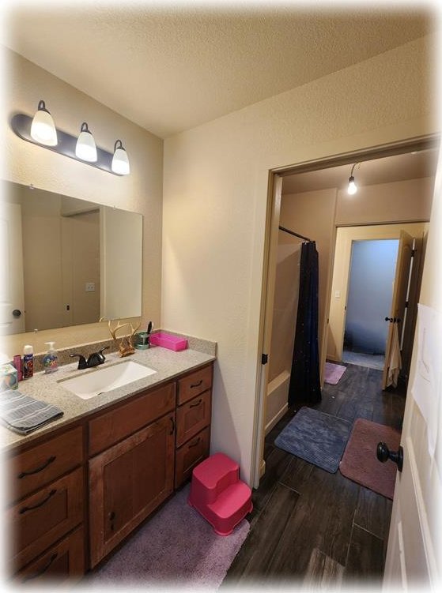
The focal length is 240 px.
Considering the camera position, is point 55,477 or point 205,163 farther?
point 205,163

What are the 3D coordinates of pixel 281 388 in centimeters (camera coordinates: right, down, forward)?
(63, 97, 257)

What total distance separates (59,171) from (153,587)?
2210mm

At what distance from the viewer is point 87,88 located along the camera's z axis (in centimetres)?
144

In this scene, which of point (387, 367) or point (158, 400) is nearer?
point (158, 400)

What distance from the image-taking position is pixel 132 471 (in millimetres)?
1301

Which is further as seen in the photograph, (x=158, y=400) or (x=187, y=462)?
(x=187, y=462)

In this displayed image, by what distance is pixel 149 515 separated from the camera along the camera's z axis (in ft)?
4.71

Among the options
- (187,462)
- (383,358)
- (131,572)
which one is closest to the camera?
(131,572)

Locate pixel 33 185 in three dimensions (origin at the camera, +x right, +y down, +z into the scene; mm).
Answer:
(-1018, -602, 1327)

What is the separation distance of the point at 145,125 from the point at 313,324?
2.50 metres

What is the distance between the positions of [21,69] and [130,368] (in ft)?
5.73

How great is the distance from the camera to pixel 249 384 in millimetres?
1645

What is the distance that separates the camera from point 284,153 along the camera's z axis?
1429 millimetres

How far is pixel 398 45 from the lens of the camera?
1084 mm

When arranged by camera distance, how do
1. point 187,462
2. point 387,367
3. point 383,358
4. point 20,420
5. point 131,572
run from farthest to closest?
point 383,358 > point 387,367 > point 187,462 > point 131,572 > point 20,420

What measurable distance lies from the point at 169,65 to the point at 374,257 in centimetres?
463

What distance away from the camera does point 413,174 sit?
8.14 feet

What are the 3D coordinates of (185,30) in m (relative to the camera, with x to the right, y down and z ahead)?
(-0.16, -1.17, 1.08)

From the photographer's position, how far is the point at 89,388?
4.87 ft

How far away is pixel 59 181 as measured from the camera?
1426mm

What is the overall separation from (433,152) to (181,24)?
89.9 inches

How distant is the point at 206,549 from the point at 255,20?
2550mm
